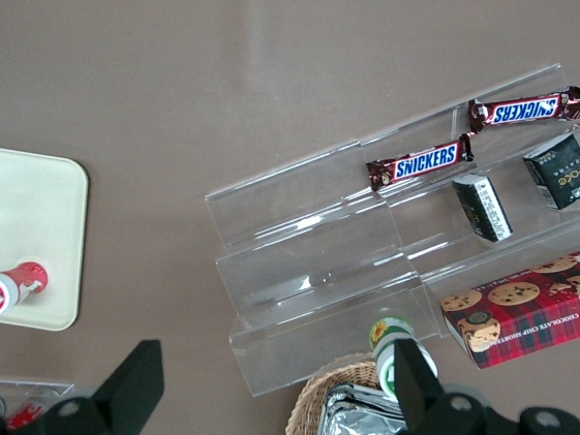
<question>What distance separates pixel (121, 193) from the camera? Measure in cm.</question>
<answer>Approx. 59.8 centimetres</answer>
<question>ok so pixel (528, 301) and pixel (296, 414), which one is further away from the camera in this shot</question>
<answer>Pixel (296, 414)</answer>
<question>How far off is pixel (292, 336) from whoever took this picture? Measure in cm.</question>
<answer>Approx. 51.8 centimetres</answer>
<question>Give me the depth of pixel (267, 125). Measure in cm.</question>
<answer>Approx. 57.3 centimetres</answer>
